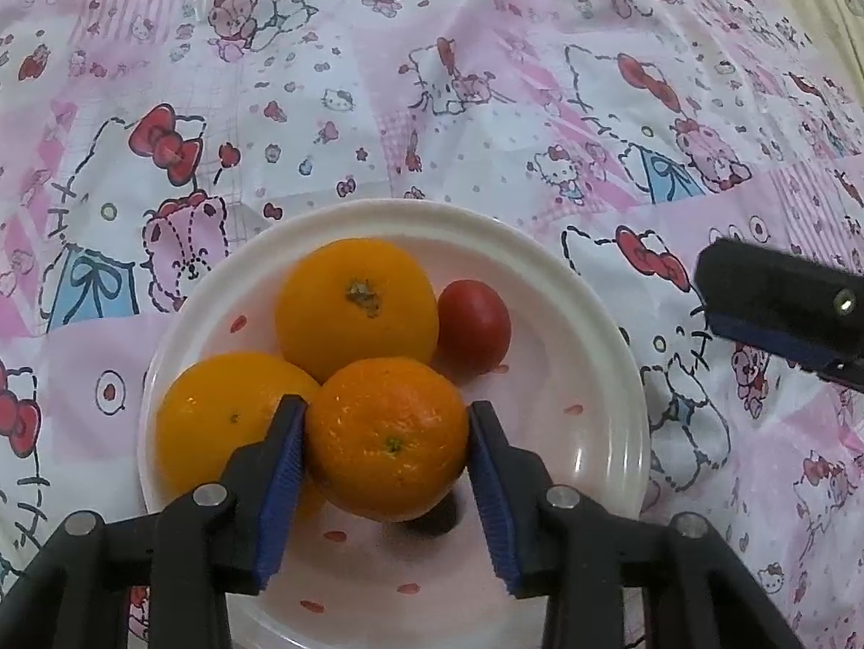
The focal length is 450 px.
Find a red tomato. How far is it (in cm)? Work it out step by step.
Position in the image: (474, 326)
Endpoints: (468, 381), (478, 280)
Apparent span = sqrt((478 - 468)^2 + (381 - 280)^2) = 101 px
Real span ≈ 4.2 cm
Depth = focal length * real span / apparent span = 450 * 4.2 / 101 = 18.7 cm
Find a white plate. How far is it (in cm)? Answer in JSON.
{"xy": [592, 355], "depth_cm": 17.6}
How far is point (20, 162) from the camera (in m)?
0.196
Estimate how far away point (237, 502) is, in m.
0.076
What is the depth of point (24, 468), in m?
0.136
